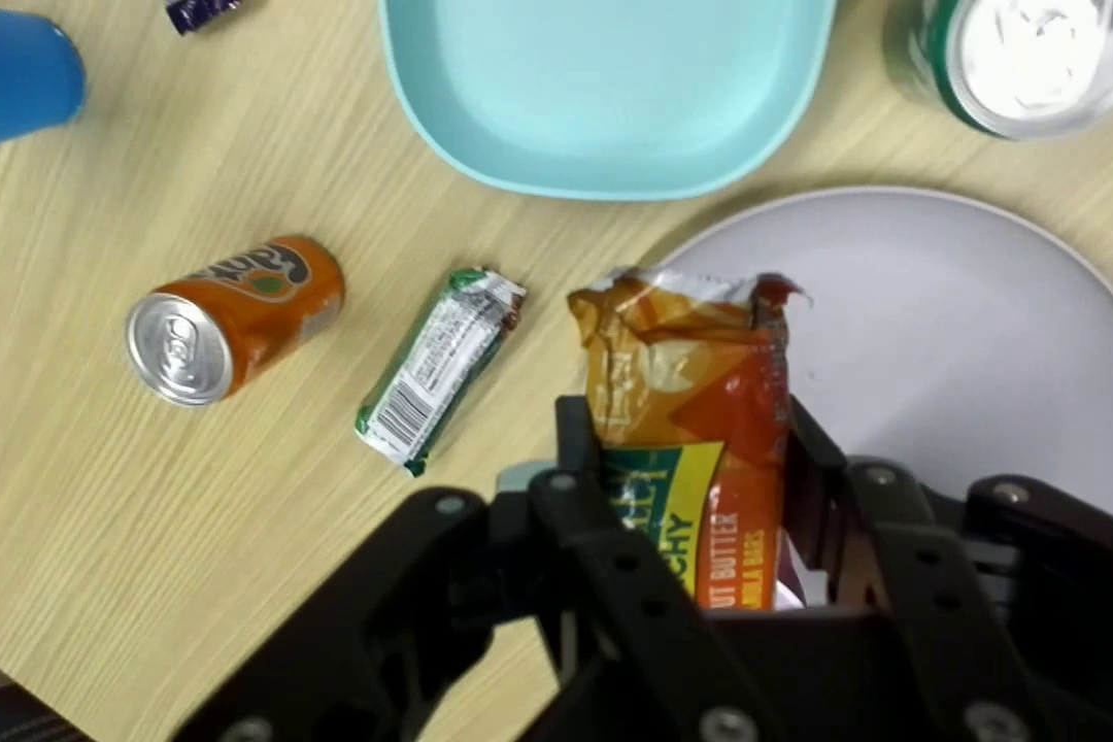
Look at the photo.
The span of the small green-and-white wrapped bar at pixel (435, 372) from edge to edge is four centimetres.
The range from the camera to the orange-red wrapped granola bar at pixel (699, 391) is fourteen centimetres.
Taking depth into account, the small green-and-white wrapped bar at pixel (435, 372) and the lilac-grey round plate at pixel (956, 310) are twenty-five centimetres apart.
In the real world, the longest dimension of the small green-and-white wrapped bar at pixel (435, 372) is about twelve centimetres.
